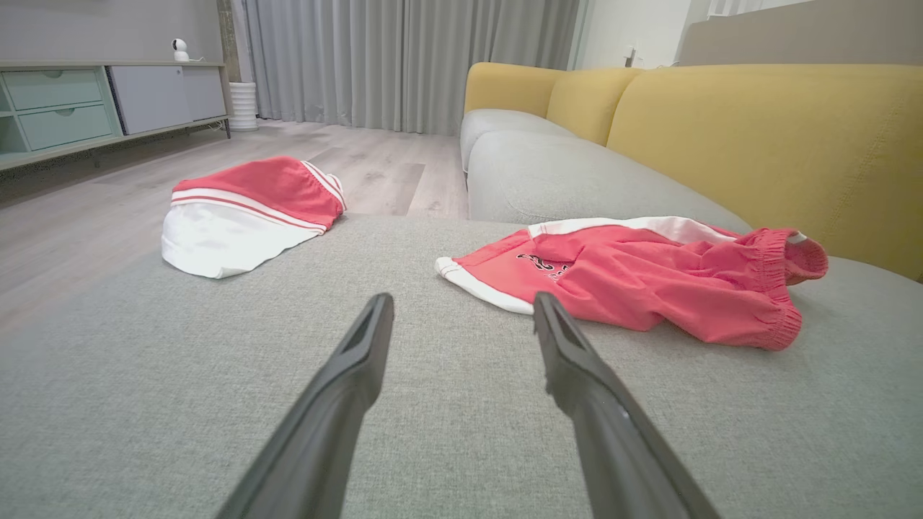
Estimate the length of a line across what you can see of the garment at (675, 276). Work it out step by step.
Physical span ≈ 27.0 cm
Edge pixels: (473, 252), (787, 290)
Span in pixels = √((787 - 473)² + (290 - 252)²) = 316 px
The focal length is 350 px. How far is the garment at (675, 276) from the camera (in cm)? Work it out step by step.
Depth = focal length · physical span / span in pixels = 350 · 27.0 / 316 = 29.9 cm
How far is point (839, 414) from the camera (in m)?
0.22
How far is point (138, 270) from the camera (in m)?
0.32
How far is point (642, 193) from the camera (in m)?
0.76
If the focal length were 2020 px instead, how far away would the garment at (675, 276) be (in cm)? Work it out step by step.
Depth = focal length · physical span / span in pixels = 2020 · 27.0 / 316 = 172.6 cm
